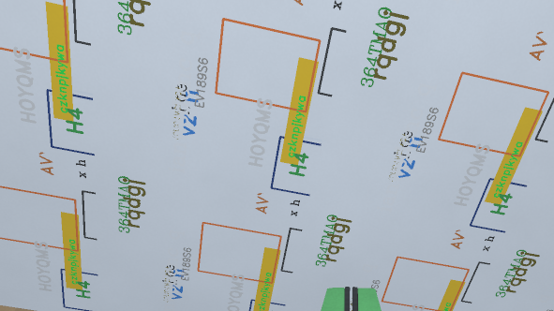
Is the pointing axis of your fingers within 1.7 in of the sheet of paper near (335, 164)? yes
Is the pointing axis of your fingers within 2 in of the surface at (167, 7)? no
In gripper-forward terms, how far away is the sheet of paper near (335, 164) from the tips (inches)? 1.7 in
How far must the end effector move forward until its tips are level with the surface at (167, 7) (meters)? 0.042 m
